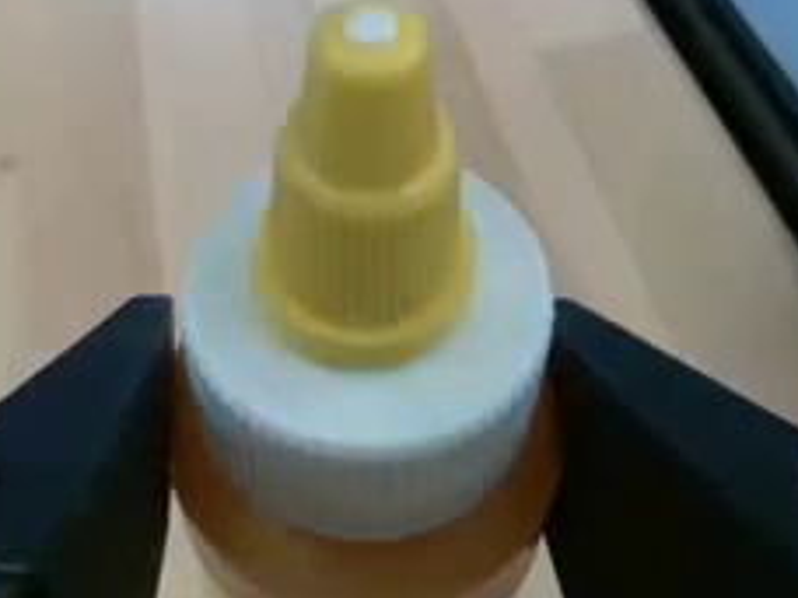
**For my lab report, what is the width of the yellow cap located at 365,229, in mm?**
12mm wide.

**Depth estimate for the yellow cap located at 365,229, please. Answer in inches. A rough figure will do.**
The depth is 3in.

